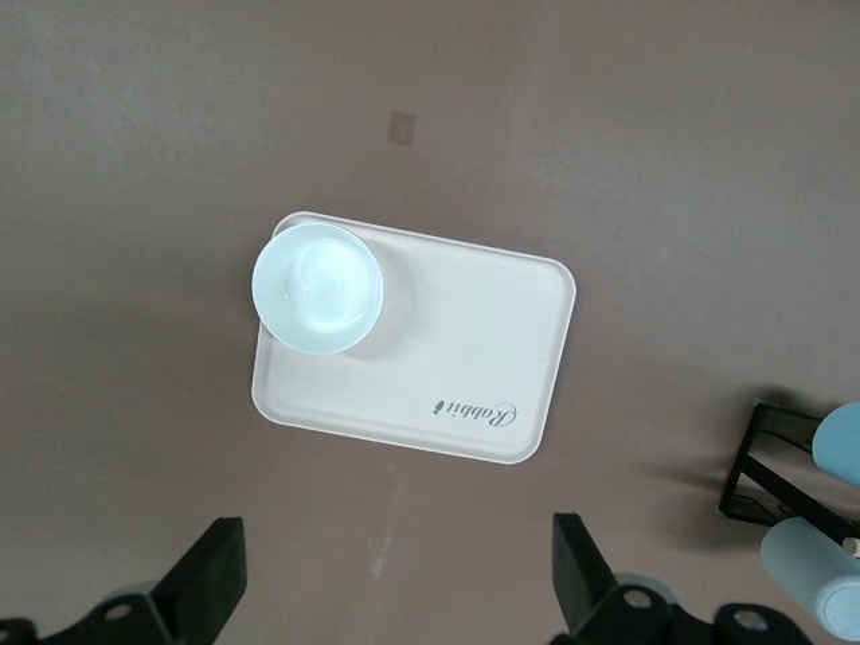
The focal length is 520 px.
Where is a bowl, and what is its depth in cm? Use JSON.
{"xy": [317, 286], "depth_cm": 51.1}
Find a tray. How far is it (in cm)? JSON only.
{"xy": [457, 336], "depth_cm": 53.6}
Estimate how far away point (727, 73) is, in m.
0.490
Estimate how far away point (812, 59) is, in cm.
48.8
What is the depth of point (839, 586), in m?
0.415
